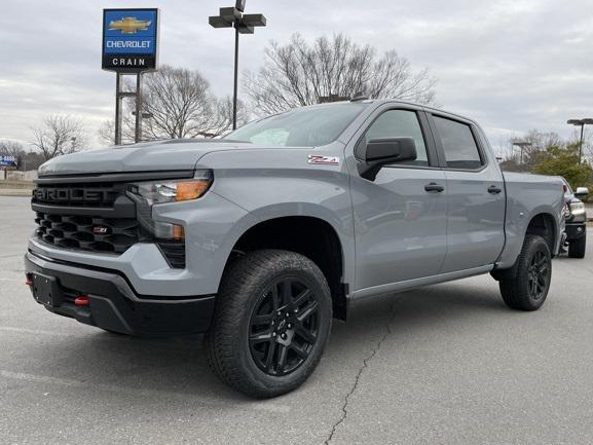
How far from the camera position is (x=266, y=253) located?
3.24 meters

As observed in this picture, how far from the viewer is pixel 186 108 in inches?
1917

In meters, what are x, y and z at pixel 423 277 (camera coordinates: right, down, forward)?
(1.02, 0.44, 4.35)

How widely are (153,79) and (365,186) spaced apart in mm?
47730

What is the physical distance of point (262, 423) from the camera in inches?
116

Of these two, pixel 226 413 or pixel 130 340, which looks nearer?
pixel 226 413

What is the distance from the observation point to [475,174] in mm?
4924

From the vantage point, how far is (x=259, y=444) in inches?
106

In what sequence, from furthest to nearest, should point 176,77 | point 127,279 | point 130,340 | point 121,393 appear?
point 176,77, point 130,340, point 121,393, point 127,279

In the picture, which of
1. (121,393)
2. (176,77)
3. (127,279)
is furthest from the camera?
(176,77)

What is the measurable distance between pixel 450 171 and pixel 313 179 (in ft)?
5.63

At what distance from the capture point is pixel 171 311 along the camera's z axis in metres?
2.80

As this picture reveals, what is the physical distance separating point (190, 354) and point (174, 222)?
5.38 feet

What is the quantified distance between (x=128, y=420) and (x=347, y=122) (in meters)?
2.40

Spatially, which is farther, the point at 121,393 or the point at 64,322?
the point at 64,322

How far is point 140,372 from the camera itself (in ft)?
12.0

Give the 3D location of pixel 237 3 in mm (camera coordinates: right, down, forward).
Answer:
(-1606, -6002, 15014)

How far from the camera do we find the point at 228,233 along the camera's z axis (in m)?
2.92

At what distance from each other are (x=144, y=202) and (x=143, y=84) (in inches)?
1888

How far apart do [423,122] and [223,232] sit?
2381 mm

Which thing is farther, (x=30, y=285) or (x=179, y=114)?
(x=179, y=114)

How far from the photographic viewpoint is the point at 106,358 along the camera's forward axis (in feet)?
12.9

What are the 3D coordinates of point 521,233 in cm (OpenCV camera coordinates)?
(226, 11, 548)
